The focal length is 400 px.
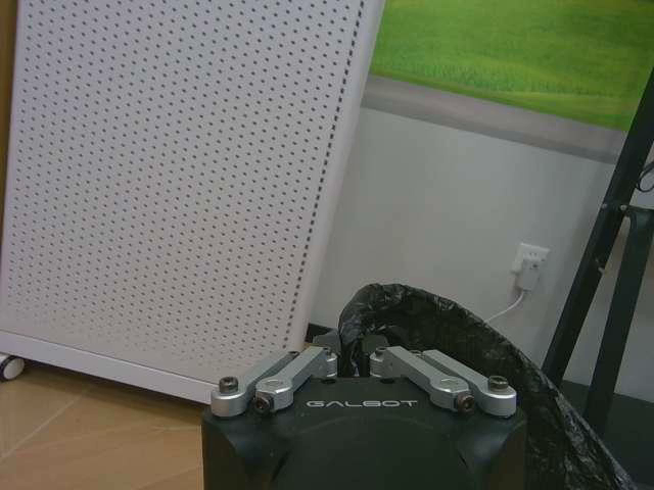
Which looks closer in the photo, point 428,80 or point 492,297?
point 428,80

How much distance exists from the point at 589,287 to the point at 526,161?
1.170 feet

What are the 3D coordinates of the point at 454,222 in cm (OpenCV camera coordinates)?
(35.0, -7.7, 111.0)

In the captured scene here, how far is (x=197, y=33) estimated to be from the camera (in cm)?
60.8

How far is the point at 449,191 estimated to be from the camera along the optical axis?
109.5 cm

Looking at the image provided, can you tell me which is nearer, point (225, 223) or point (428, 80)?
point (225, 223)

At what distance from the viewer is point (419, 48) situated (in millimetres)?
1033

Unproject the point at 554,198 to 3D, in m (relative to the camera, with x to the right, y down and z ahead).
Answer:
(0.612, -0.138, 1.078)

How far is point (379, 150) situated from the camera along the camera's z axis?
1.089m

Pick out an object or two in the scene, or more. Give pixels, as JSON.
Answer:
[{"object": "bin", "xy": [480, 352]}]

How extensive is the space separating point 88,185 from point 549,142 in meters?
1.069

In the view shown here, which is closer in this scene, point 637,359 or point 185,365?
point 185,365

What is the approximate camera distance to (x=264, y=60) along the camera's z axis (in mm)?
609

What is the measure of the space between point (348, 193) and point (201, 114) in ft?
1.792

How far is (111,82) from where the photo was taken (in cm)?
63.1

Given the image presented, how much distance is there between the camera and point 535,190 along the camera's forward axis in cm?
107.8

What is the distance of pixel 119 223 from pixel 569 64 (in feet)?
3.641

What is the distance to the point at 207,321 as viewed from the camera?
0.695m
